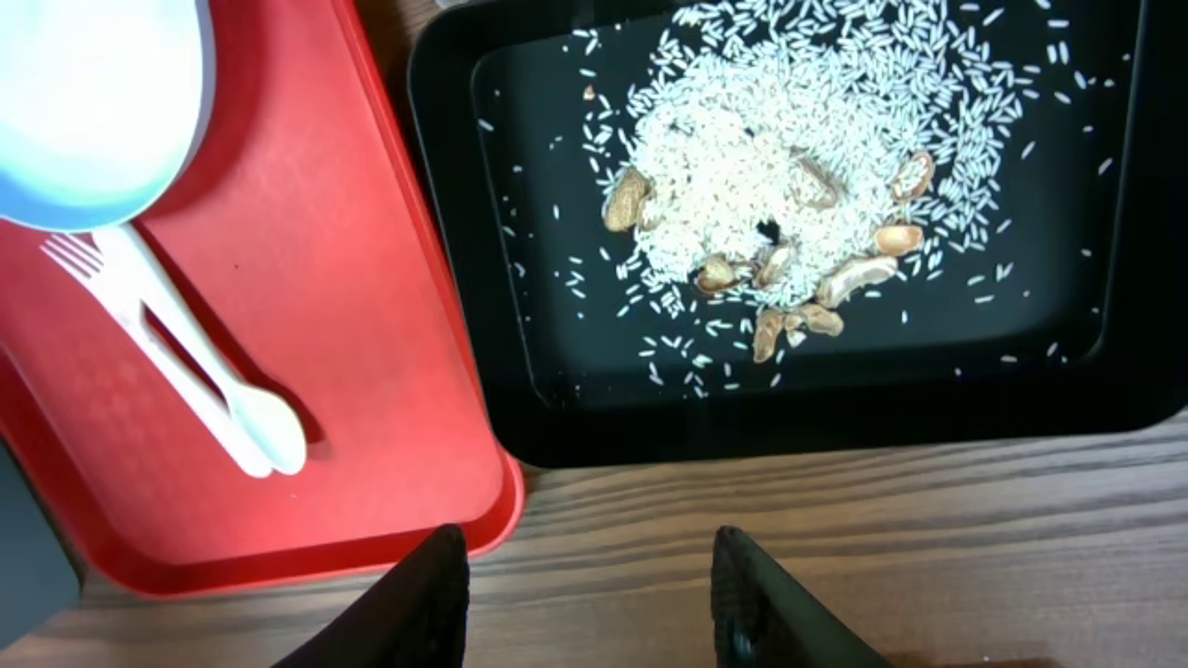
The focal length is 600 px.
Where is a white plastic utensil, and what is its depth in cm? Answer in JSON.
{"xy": [262, 414], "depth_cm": 31.5}
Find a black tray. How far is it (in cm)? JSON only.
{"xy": [873, 390], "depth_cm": 26.7}
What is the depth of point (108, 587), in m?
0.400
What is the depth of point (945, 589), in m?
0.300
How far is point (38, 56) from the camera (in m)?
0.273
